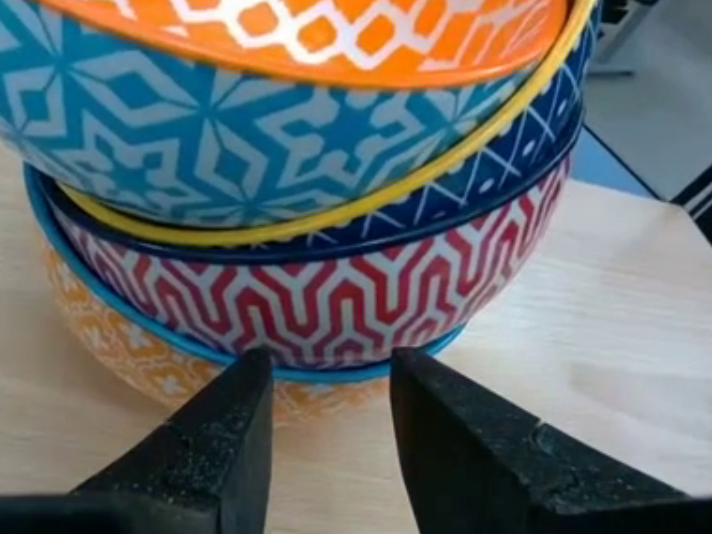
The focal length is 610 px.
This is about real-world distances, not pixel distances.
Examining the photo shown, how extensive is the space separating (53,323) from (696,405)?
9.48 inches

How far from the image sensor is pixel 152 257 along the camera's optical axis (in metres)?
0.101

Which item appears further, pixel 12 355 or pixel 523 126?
pixel 12 355

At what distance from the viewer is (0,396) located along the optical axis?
0.480 ft

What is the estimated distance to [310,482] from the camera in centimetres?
17.3

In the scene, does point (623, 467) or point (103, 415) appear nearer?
point (623, 467)

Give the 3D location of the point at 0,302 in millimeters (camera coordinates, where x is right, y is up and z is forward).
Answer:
(-102, -10, 163)

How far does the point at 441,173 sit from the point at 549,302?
0.184m

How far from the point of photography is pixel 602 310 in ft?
0.899

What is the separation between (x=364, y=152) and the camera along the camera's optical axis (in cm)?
8.6

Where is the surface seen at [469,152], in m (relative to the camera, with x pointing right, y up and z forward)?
(0.017, 0.017, 0.096)

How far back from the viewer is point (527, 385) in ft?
0.752

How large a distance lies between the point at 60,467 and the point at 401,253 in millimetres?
104

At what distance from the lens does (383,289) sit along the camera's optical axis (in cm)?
10.7

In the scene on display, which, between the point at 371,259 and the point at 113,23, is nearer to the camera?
the point at 113,23

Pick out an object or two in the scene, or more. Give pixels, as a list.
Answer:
- orange-lined bowl [235, 40]

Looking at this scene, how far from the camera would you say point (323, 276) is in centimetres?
10.2

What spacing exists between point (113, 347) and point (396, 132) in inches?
3.21
